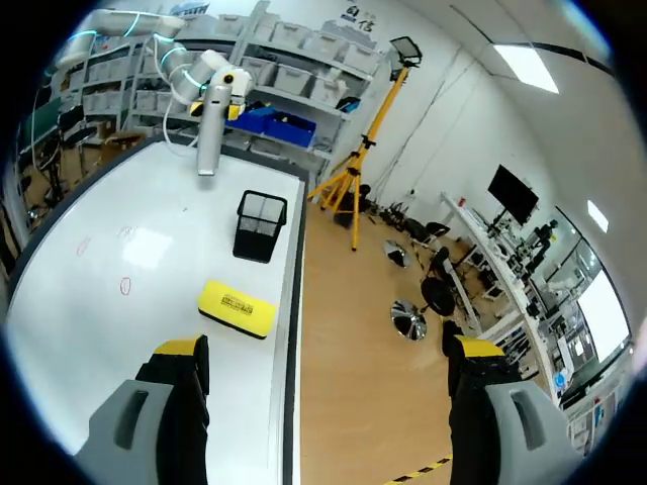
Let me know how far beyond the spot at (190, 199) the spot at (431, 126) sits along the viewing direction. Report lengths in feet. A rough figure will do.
Approx. 6 ft

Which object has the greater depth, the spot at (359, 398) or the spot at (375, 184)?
The spot at (375, 184)

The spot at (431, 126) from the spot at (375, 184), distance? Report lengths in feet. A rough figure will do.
Approx. 3 ft

